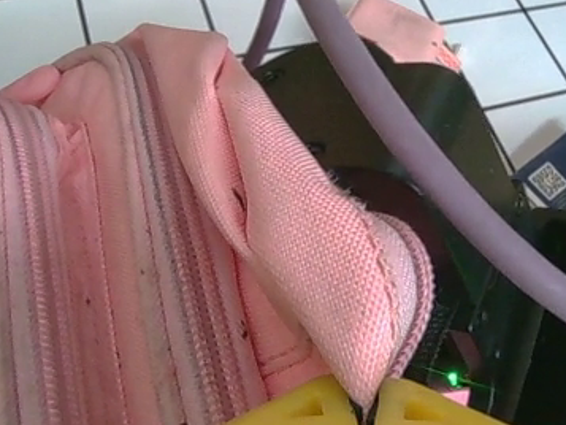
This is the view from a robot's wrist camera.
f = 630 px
[request] Please tell me the depth of the surface at (495, 0) as seen from the camera.
[reply] around 587 millimeters
[request] Depth ordering question: the surface at (436, 165) in front of the surface at (563, 386) relative to the camera? Yes or no?
[reply] yes
[request] how far away is the surface at (495, 0) from the surface at (563, 386)
[reply] around 520 millimeters
[request] What's the z-distance of the surface at (516, 118) from the camera?
[reply] around 523 millimeters
[request] The surface at (297, 303) is how far from the camera?
[reply] around 92 millimeters
[request] Which is farther away in this picture, the surface at (316, 48) or the surface at (3, 30)?
[reply] the surface at (3, 30)
[request] What is the true 3D distance from the surface at (436, 165) to the surface at (316, 48)?
[reply] around 75 millimeters
[request] Let me check the distance from the surface at (3, 30) to the surface at (516, 118).
[reply] around 427 millimeters
